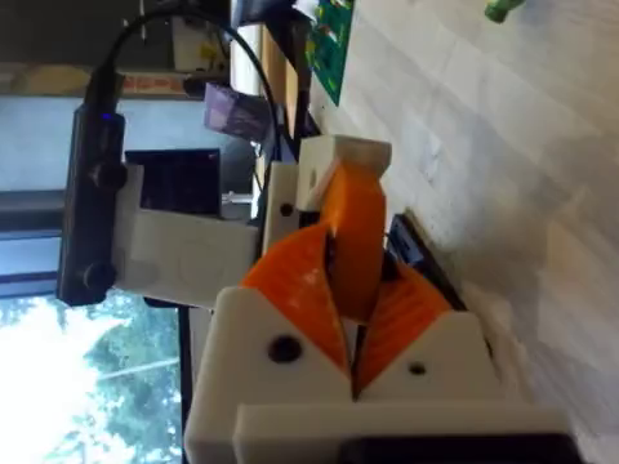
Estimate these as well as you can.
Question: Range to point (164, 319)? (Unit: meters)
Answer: Approx. 4.13 metres.

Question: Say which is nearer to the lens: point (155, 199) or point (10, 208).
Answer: Point (155, 199).

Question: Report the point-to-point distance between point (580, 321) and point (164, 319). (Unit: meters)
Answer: Approx. 4.15 metres.

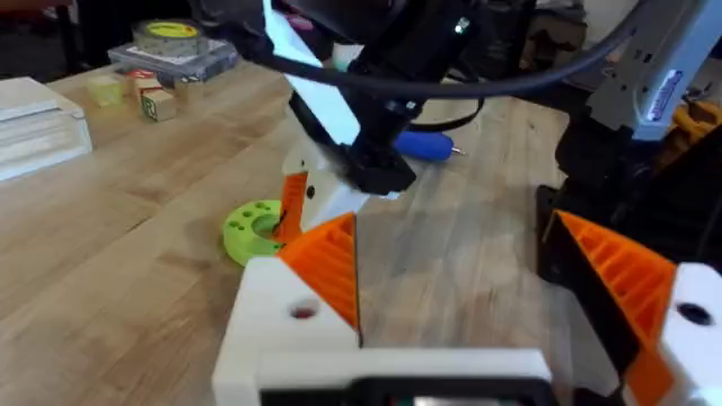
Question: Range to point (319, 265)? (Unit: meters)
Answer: Approx. 0.15 metres.

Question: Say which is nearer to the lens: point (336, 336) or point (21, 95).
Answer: Point (336, 336).

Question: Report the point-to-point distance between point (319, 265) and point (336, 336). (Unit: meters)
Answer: Approx. 0.04 metres.

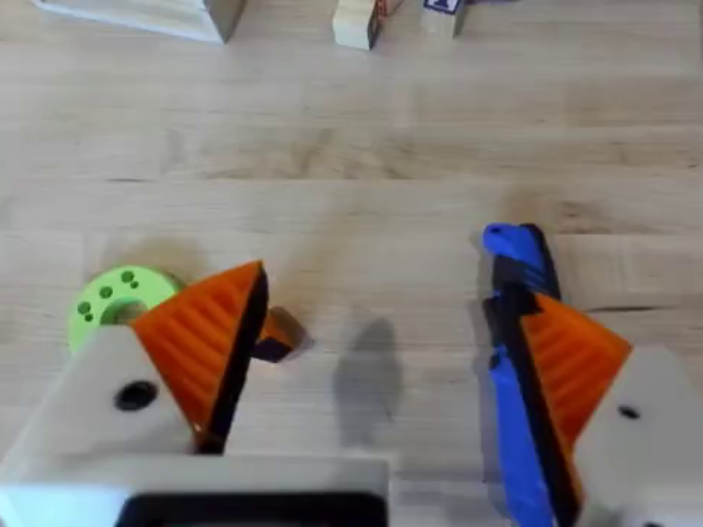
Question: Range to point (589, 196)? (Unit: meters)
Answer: Approx. 0.41 metres.

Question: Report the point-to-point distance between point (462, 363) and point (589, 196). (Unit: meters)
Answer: Approx. 0.17 metres.

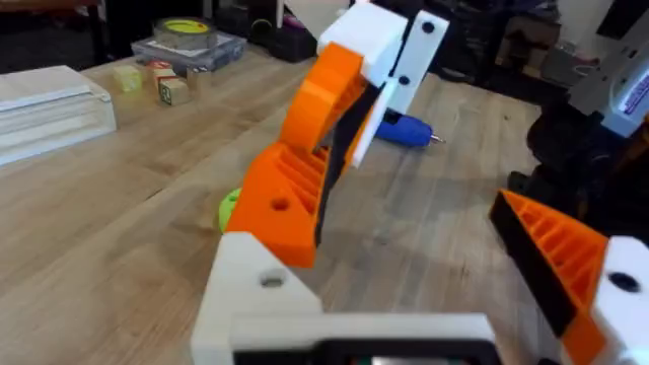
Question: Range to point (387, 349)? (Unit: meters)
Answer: Approx. 0.08 metres.

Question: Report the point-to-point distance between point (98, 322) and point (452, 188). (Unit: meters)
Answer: Approx. 0.44 metres.

